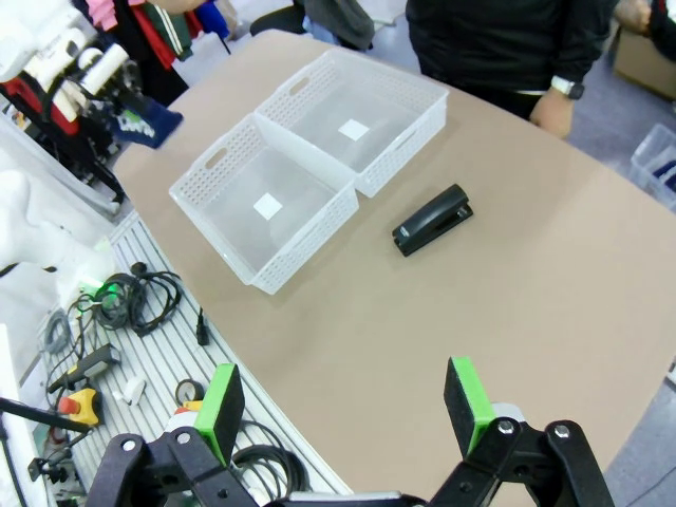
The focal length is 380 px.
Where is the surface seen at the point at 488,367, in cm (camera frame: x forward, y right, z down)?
(43.3, 18.3, 13.0)

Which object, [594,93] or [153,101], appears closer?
[153,101]

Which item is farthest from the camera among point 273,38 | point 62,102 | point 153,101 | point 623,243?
point 62,102

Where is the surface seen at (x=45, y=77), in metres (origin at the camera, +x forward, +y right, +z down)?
(0.392, -0.424, -0.265)

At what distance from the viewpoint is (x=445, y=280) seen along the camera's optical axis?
499 mm

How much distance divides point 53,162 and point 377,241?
2227 millimetres

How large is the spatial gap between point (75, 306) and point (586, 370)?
1.057 metres

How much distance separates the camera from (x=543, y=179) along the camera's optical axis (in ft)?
1.691

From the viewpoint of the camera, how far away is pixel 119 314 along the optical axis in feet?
2.662

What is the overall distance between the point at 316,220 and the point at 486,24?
463 millimetres

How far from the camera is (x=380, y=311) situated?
0.507 meters

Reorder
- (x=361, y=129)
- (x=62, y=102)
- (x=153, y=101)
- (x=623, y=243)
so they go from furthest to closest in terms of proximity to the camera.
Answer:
1. (x=62, y=102)
2. (x=361, y=129)
3. (x=153, y=101)
4. (x=623, y=243)

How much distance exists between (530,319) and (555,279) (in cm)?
6.6

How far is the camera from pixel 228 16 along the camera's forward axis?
2764mm

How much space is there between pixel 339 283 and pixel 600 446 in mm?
416

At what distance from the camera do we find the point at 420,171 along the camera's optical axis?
1.923ft

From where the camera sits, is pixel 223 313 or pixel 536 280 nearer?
pixel 536 280

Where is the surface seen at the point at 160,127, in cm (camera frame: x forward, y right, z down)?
(54.5, -28.6, -21.4)

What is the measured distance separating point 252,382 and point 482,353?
41.2cm

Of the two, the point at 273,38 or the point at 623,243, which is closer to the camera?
the point at 623,243

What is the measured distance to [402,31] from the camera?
2.262 meters

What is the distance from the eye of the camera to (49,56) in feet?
1.263

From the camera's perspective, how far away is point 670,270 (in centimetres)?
39.4
